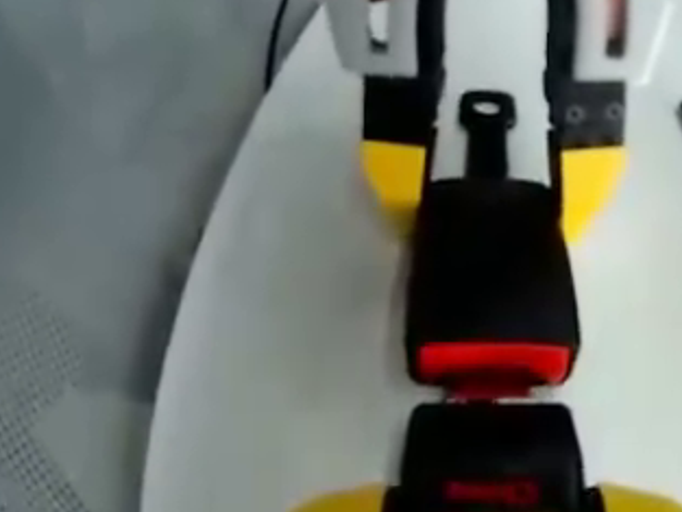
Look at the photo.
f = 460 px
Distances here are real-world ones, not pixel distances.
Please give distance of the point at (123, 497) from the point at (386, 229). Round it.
15 cm

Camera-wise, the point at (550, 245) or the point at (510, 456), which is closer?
the point at (510, 456)

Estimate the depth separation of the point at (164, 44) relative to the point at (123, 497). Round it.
7 cm

